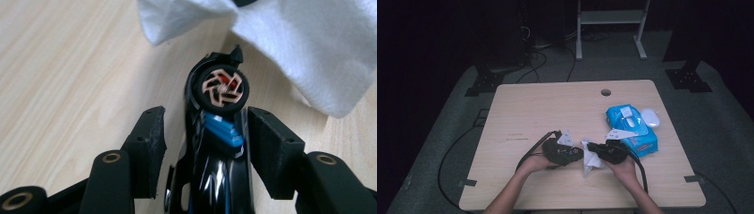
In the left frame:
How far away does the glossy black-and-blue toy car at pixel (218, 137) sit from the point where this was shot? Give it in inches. 2.7in
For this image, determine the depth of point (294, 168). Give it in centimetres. 6.7cm
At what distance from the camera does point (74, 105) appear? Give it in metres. 0.159m
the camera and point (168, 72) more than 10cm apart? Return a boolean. True
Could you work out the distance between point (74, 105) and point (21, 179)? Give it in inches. 2.4in
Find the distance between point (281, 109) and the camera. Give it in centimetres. 14.6cm
